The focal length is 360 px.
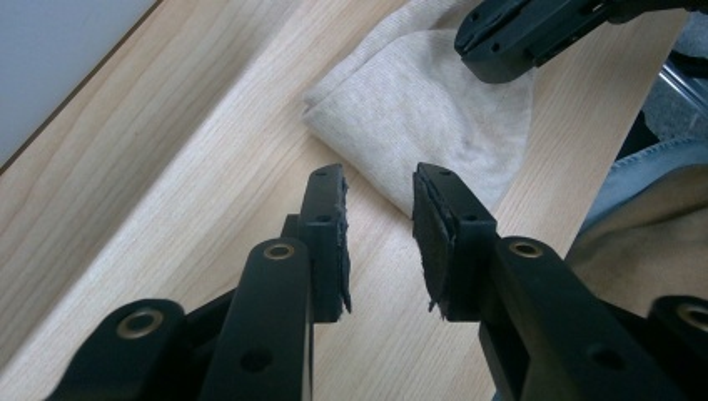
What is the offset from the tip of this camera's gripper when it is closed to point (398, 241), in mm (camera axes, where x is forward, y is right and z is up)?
(51, 10, -11)

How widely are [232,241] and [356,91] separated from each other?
0.079 m

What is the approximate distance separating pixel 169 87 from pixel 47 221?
0.227 ft

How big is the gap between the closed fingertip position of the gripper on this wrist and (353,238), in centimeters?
4.9

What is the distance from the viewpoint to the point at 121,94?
5.80 inches

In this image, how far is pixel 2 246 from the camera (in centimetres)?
13.3

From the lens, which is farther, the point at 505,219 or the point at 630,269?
the point at 630,269

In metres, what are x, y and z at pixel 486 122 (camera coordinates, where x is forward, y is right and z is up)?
(0.151, 0.055, 0.033)

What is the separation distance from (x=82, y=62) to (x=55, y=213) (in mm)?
59

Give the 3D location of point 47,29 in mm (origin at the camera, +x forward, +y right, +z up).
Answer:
(139, -118, 66)

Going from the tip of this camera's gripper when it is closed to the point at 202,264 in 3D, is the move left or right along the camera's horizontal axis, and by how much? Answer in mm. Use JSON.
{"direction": "left", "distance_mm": 71}

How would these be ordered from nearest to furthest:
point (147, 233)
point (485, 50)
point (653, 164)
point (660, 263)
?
point (485, 50) → point (147, 233) → point (660, 263) → point (653, 164)

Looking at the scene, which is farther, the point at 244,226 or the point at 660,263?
the point at 660,263

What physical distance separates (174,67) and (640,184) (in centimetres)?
31.4

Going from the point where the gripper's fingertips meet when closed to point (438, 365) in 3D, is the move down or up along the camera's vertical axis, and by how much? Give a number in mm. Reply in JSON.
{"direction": "down", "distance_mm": 66}

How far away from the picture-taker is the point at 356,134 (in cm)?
13.0

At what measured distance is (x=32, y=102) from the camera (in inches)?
5.00

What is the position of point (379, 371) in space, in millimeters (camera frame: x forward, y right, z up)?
(156, 11, -74)

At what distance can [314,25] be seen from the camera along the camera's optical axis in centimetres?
16.8

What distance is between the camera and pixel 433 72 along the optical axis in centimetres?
14.3

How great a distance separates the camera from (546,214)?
18.3cm

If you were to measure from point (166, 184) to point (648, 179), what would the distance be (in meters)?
0.320

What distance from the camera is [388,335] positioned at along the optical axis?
0.521 ft

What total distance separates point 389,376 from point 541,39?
142 mm

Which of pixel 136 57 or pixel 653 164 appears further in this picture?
pixel 653 164

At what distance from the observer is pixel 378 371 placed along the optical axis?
156 mm

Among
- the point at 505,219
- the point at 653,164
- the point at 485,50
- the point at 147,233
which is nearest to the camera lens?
the point at 485,50
